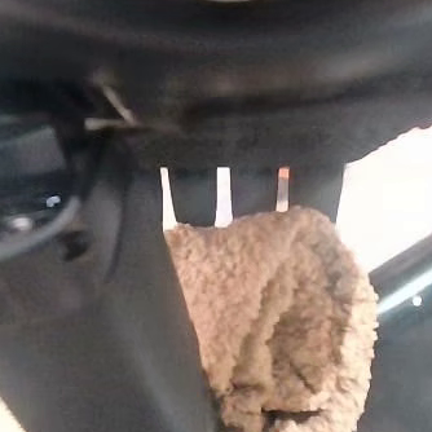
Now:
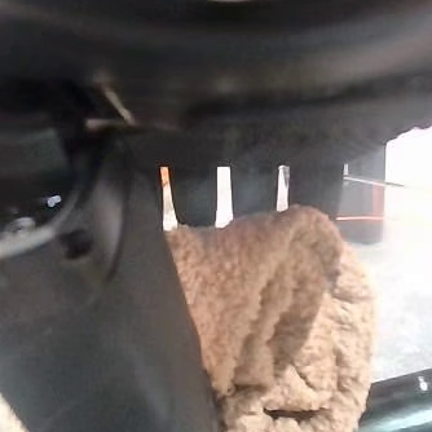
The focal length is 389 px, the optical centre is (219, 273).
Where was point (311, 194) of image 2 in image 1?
on the gripper
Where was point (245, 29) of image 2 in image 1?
on the gripper
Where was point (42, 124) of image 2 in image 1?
on the gripper
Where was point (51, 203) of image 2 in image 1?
on the gripper
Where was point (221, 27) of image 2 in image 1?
on the gripper
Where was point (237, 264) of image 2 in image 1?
moved
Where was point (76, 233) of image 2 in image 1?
on the gripper
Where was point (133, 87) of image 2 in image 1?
on the gripper
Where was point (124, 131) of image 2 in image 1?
on the gripper
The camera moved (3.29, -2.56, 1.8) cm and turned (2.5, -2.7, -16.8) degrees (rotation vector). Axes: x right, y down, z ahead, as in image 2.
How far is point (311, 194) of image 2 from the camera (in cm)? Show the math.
Same point in image 1: it moves with the camera, so can't triangulate
Estimated depth ≈ 9.5 cm
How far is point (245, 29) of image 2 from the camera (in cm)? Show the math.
Same point in image 1: it moves with the camera, so can't triangulate
Estimated depth ≈ 4.7 cm
